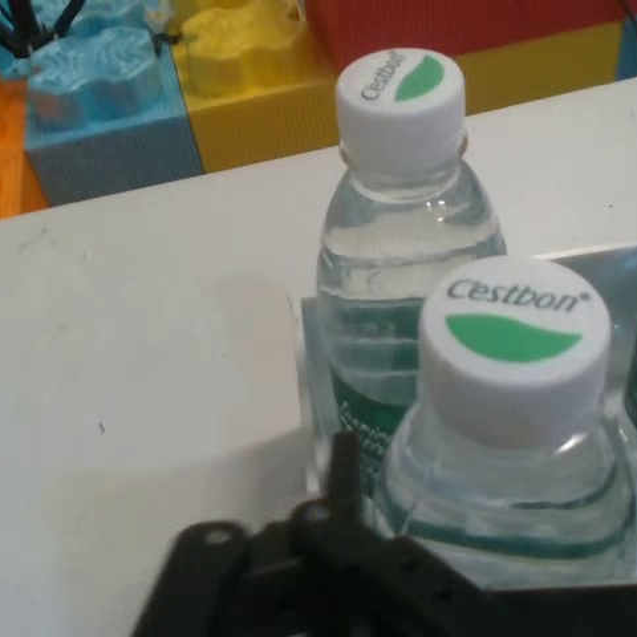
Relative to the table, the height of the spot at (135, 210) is 0.0 in.
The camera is 11.1 in above the table.
